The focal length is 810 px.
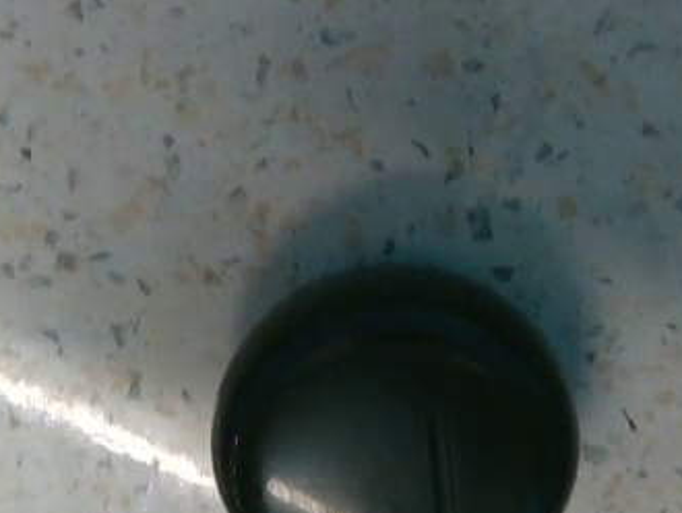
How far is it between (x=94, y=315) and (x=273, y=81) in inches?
1.69

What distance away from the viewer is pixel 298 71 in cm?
10.8

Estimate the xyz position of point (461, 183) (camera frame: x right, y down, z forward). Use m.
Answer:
(0.016, -0.010, 0.111)

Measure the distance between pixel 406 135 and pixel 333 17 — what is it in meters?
0.018

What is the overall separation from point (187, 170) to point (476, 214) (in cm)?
4.0

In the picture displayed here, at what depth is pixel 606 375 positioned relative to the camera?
117 millimetres

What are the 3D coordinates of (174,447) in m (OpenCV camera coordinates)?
(-0.026, 0.030, 0.123)

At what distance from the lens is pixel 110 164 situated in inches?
4.43

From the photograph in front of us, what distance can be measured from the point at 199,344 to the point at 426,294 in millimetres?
37

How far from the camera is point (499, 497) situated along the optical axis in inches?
3.93

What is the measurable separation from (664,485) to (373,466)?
51mm

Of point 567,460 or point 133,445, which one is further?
point 133,445

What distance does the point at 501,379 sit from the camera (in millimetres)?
98

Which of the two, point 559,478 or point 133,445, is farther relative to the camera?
point 133,445

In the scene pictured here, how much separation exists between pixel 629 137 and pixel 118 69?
0.224ft

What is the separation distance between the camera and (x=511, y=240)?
4.44 inches

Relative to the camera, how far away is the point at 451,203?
112 mm

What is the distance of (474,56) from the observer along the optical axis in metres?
0.107

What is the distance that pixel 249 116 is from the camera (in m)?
0.110

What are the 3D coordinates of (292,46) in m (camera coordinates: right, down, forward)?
(-0.006, -0.027, 0.107)
